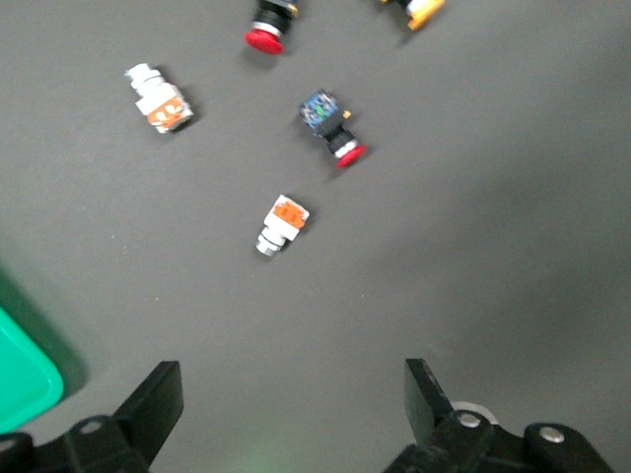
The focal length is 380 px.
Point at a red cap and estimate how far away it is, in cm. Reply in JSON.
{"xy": [261, 39], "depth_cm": 36.5}
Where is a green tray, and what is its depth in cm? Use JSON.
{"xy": [32, 384], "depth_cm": 46.7}
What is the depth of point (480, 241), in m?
0.457
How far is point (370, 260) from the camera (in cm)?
45.7
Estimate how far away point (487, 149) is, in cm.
43.0
